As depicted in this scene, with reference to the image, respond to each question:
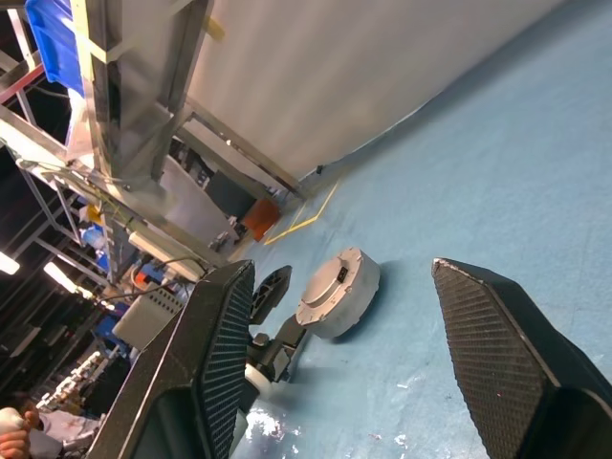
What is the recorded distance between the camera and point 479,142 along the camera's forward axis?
41.5 centimetres

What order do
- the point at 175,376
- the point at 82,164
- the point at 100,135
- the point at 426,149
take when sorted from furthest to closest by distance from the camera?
1. the point at 82,164
2. the point at 100,135
3. the point at 426,149
4. the point at 175,376

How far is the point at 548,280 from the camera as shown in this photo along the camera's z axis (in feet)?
0.731

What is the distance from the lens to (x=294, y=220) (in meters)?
0.949

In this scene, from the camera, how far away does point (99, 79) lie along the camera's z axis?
62.2cm

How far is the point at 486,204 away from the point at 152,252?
3.144 feet

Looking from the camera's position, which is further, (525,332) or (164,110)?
(164,110)

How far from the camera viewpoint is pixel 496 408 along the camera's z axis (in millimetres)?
72

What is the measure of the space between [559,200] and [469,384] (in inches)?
9.01

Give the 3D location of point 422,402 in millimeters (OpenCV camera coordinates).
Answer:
(78, 112, 244)

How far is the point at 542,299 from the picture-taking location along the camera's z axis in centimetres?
21.8

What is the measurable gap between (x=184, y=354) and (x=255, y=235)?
44.77 inches

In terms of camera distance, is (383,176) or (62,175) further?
(62,175)

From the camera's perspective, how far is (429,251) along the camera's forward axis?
0.355m

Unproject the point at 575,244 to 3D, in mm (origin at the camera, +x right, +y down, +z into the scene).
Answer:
(163, 9, 224)

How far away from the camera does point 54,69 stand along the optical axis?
27.73 inches

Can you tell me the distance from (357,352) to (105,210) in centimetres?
96.0

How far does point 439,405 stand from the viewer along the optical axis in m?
0.230

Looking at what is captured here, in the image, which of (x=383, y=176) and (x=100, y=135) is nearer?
(x=383, y=176)

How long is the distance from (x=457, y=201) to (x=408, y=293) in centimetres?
10.8

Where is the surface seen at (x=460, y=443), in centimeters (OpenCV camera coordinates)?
(8.6, 11.6, 20.2)

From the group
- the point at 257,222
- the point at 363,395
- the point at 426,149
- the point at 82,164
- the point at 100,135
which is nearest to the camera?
the point at 363,395

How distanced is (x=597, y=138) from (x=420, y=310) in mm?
178
